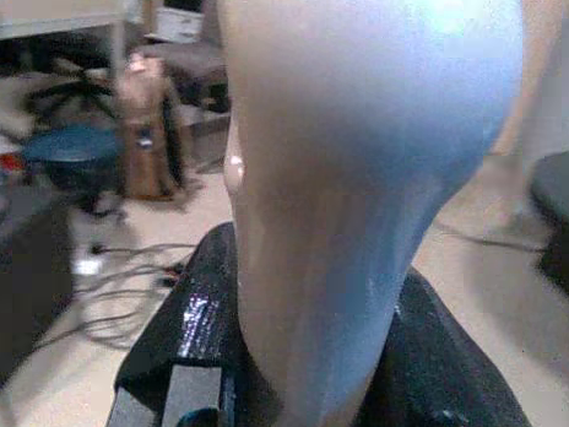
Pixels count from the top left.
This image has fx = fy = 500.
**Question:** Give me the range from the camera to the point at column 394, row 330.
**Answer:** about 63mm

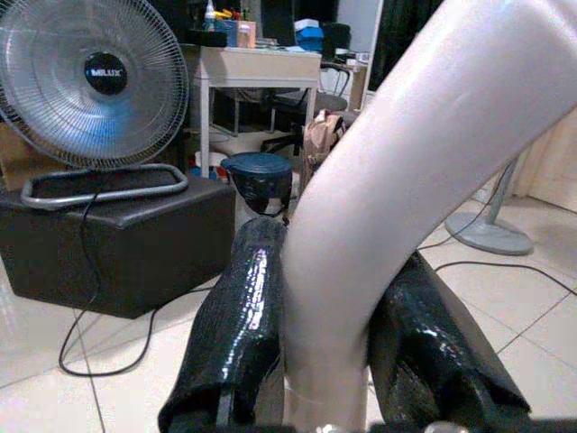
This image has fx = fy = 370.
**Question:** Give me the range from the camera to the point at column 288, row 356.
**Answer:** about 76mm

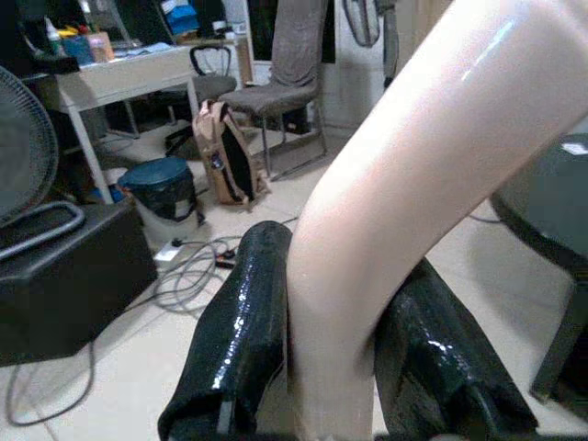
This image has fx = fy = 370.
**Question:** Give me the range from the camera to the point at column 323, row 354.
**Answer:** about 71mm

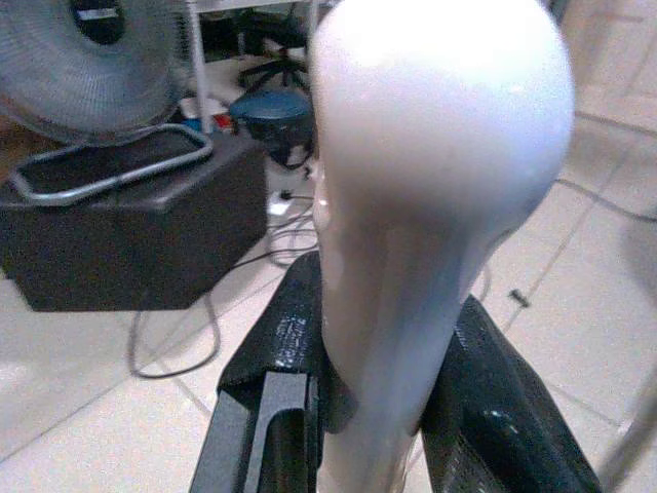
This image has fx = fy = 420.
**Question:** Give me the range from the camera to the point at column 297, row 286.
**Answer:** about 72mm

